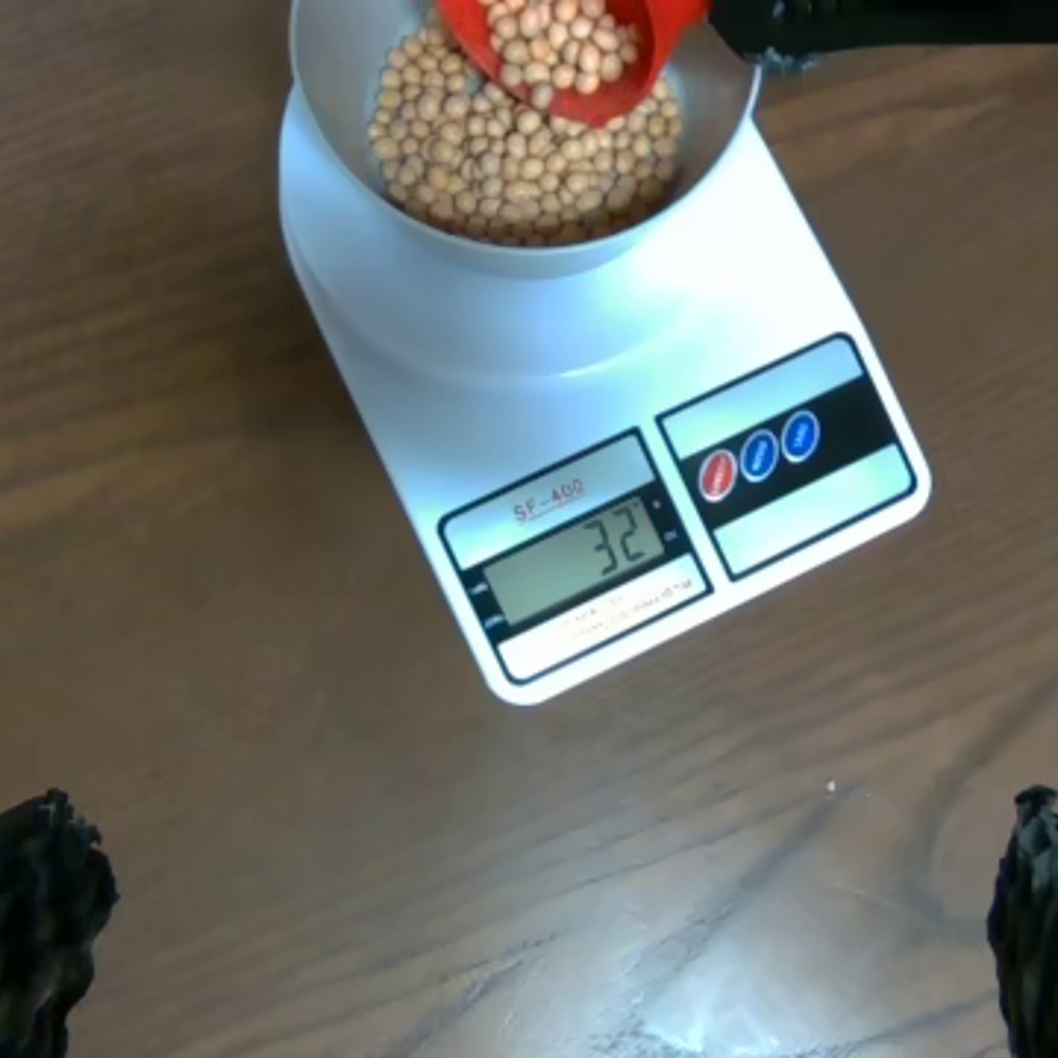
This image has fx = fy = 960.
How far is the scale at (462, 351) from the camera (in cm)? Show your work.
True size ≈ 15.2 cm
Edges: (362, 422), (798, 209)
Size in the image = √((798 - 362)² + (422 - 209)²) = 485 px
Distance = focal length × true size / size in the image = 960 × 15.2 / 485 = 30.1 cm
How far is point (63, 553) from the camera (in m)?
0.299
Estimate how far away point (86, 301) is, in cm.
31.1
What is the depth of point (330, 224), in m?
0.277
